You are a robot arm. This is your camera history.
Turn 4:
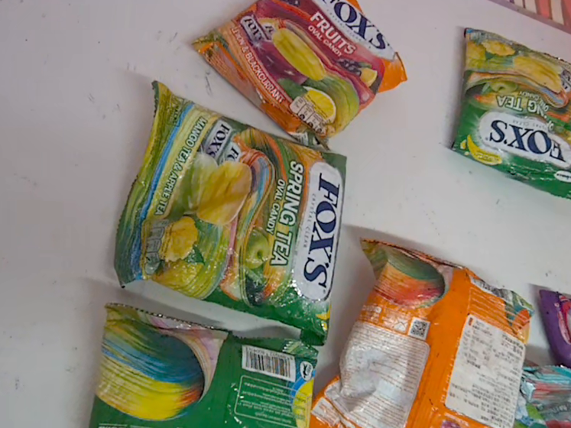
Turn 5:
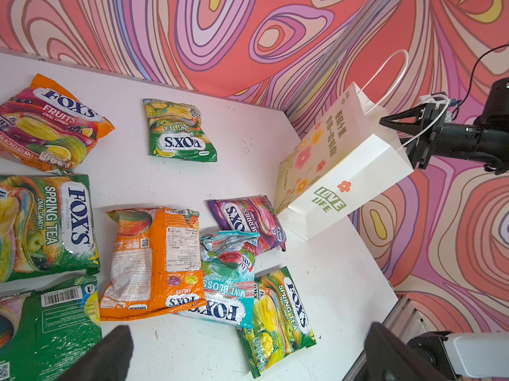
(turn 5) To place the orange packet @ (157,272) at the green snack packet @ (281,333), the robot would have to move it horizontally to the right in the image.
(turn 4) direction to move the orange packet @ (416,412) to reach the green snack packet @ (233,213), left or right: left
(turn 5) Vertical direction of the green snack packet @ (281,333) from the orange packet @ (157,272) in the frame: down
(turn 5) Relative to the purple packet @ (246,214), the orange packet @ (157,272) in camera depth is closer.
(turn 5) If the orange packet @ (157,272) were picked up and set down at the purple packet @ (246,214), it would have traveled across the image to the right.
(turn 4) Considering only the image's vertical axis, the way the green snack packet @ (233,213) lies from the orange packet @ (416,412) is up.
